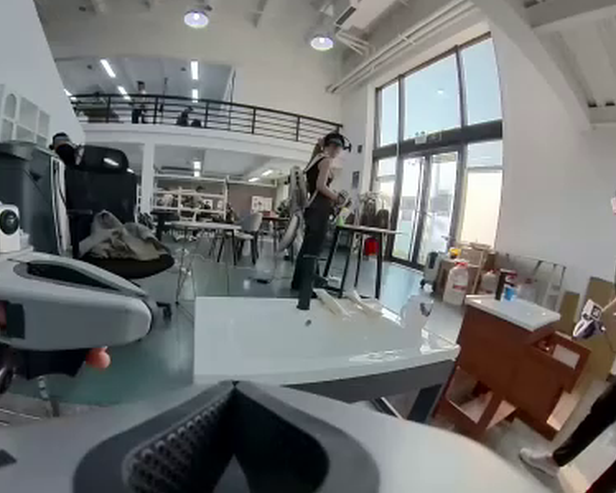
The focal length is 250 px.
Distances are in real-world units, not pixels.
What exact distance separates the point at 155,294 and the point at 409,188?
17.365ft

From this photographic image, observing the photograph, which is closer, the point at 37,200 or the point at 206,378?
the point at 206,378

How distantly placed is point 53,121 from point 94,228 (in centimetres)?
256.9

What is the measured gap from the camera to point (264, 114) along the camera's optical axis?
6272mm

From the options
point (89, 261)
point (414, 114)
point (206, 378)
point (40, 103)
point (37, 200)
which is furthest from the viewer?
point (414, 114)

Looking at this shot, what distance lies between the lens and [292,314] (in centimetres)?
76.9

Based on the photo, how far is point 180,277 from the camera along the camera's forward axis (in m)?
2.275

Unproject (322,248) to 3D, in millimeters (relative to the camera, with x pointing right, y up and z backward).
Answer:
(137, -15, -2450)

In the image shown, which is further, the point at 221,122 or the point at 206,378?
the point at 221,122

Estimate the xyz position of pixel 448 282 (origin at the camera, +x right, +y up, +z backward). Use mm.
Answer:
(1877, -449, -3233)

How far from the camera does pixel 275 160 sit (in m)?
6.771

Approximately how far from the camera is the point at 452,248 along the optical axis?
14.136ft

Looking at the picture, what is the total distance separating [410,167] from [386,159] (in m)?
0.837

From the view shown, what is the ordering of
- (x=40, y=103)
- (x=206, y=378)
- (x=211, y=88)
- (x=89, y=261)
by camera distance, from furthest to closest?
(x=211, y=88) → (x=40, y=103) → (x=89, y=261) → (x=206, y=378)

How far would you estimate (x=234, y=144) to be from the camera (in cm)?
586.4

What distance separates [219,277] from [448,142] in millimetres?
4726

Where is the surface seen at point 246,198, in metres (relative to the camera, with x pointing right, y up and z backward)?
(-1.760, 1.419, -7.057)

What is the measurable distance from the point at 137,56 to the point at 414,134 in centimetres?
684.8

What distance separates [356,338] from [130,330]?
2.110ft

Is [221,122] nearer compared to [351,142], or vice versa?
[221,122]

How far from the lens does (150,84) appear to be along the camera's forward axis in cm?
520.0

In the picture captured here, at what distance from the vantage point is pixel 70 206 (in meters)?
1.042

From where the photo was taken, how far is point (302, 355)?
0.535 meters
